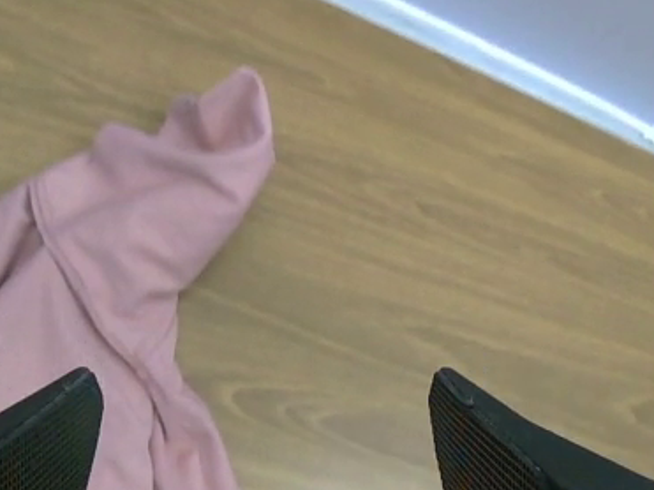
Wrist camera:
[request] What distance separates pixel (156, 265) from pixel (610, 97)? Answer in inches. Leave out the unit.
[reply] 17.2
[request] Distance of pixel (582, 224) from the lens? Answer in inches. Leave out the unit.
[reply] 21.8
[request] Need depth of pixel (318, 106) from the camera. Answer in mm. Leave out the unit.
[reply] 496
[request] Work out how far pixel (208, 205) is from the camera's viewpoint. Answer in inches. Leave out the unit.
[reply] 14.7
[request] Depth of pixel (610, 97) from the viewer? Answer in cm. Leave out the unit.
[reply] 61.6
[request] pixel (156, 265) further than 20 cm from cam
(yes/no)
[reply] yes
